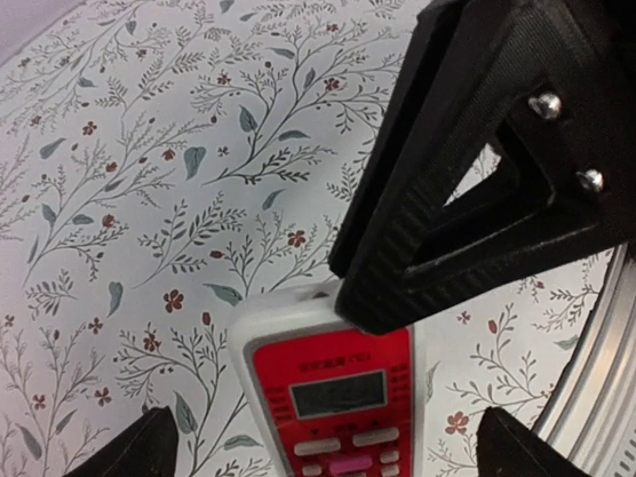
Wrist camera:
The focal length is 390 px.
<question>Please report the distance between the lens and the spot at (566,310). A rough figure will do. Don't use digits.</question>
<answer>Eleven inches.</answer>
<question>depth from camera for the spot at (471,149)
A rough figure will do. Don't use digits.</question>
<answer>Three inches.</answer>
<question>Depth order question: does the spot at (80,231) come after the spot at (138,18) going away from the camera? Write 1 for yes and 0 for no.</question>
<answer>0</answer>
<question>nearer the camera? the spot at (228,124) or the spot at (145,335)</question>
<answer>The spot at (145,335).</answer>
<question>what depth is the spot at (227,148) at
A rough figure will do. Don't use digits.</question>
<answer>Thirteen inches.</answer>
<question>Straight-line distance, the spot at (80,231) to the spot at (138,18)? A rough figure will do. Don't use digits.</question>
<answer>Eleven inches.</answer>
